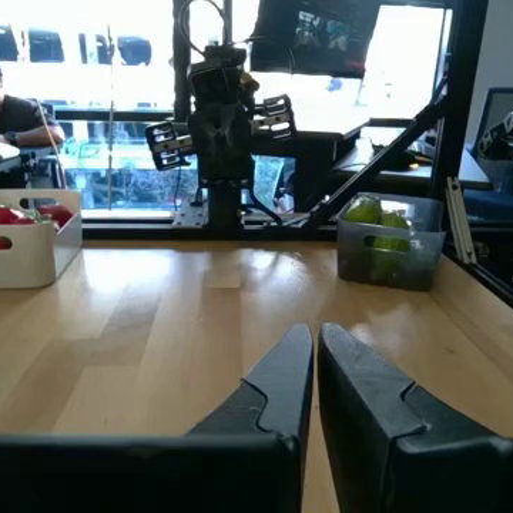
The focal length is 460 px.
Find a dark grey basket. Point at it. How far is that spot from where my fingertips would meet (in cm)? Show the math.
Where the fingertips would meet: at (317, 341), depth ≈ 11.0 cm
Dark grey basket: at (402, 270), depth ≈ 59.7 cm
Forward = object depth − fingertip depth = 59.7 − 11.0 = 48.7 cm
Right of the fingertips ≈ 15.5 cm
Down from the fingertips ≈ -0.7 cm
Distance = √(forward² + right² + down²) = √(48.7² + 15.5² + (-0.7)²) = 51.1 cm
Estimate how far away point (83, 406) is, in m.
0.365
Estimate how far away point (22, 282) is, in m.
0.563
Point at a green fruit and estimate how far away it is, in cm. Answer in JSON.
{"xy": [364, 213], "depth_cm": 65.8}
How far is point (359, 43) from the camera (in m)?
1.346
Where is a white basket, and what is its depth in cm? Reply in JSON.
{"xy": [24, 265], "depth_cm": 55.6}
